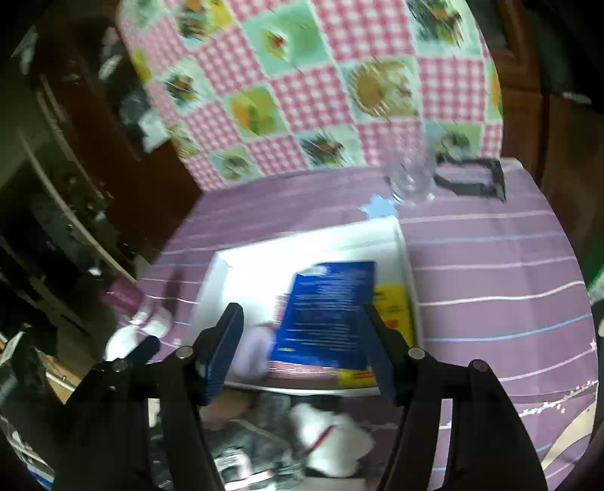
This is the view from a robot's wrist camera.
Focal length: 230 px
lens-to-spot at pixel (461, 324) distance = 18 centimetres
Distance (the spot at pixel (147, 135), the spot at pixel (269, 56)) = 56 centimetres
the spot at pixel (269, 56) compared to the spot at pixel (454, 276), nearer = the spot at pixel (454, 276)
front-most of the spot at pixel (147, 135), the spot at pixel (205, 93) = the spot at pixel (205, 93)
